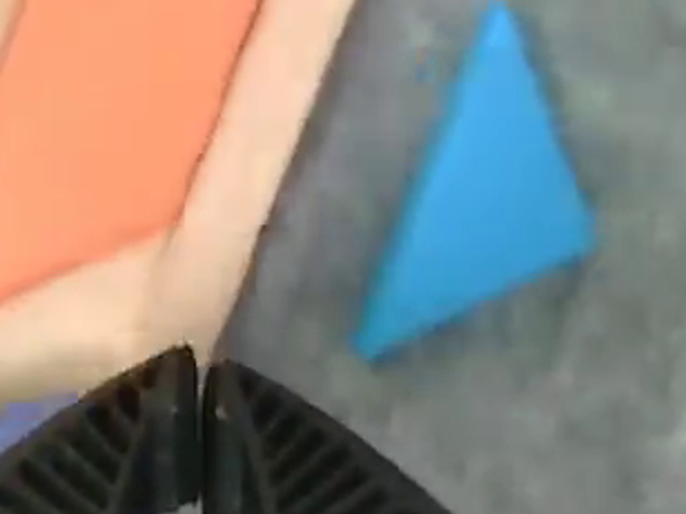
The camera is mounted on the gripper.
1. Along the viewing direction, how far away is the light-blue triangle at column 479, row 192?
1) 2 in 2) 1 in 3) 5 in 4) 3 in
3) 5 in
2. What's the z-distance of the spot at column 675, row 52 from the camera?
1) 10 in 2) 2 in 3) 3 in 4) 6 in
4) 6 in
3. What is the distance between the orange parallelogram at column 121, row 90 and the light-blue triangle at column 479, row 192, measured point to point?
1) 1 in 2) 2 in
2) 2 in
